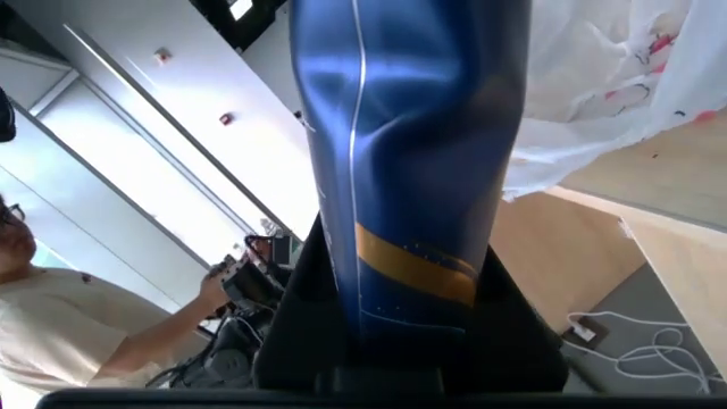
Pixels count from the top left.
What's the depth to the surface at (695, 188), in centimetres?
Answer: 26.8 centimetres
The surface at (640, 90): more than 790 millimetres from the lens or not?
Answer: no
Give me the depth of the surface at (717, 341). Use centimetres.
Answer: 33.8 centimetres
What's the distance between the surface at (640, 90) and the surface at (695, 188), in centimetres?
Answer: 17.2 centimetres
